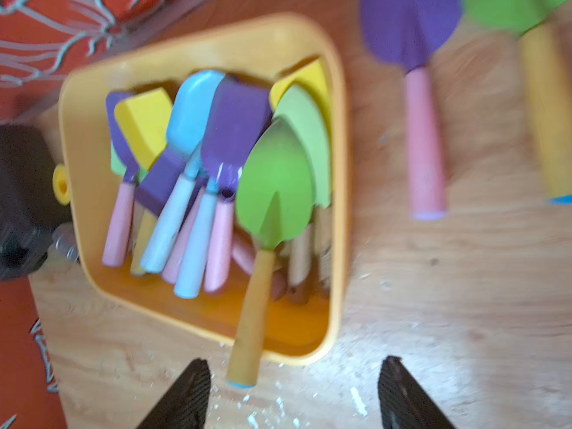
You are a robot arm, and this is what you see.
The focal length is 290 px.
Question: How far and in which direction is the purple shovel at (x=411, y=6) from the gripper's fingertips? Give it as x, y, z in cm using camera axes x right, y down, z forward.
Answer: (8.6, -19.1, 11.8)

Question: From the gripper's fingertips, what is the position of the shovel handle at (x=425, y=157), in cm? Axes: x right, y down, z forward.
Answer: (9.1, -8.5, 10.7)

